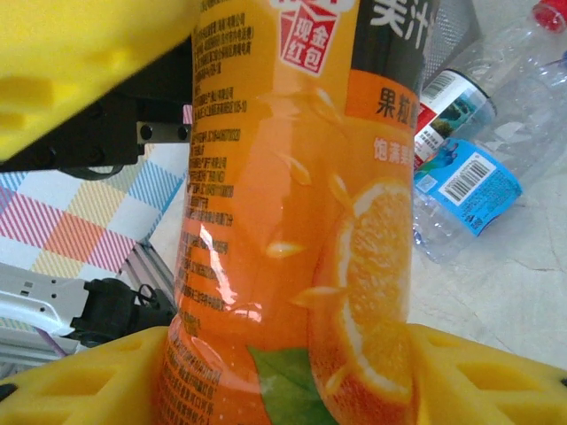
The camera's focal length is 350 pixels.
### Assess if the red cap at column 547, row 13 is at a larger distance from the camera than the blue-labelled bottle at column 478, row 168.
Yep

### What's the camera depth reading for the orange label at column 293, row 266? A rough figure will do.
~62 mm

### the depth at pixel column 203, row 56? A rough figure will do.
~72 mm

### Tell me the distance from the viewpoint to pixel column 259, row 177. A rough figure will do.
~64 mm

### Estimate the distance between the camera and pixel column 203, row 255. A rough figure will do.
~69 mm

